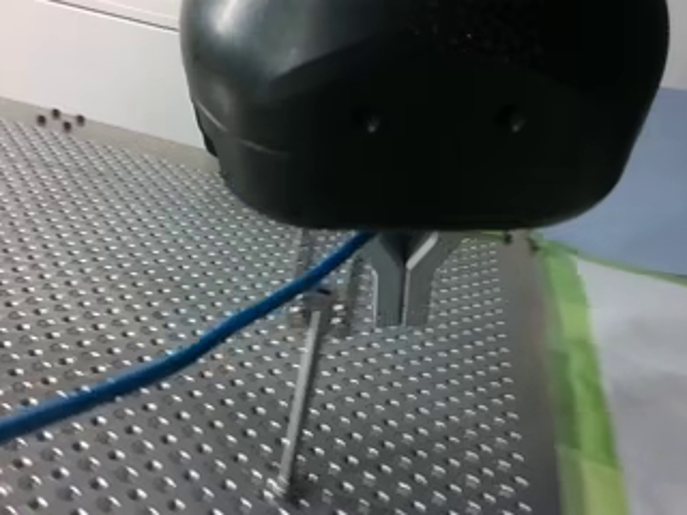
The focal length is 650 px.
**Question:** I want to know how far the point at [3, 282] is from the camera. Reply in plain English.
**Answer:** Looks like 0.460 metres.

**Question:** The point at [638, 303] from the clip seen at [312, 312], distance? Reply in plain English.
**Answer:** Straight line: 0.465 metres.

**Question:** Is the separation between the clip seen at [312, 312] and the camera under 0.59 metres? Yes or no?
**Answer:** Yes.

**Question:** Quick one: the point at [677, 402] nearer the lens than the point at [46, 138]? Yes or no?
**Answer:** Yes.

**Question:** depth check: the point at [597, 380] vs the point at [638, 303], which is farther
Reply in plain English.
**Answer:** My answer is the point at [638, 303].

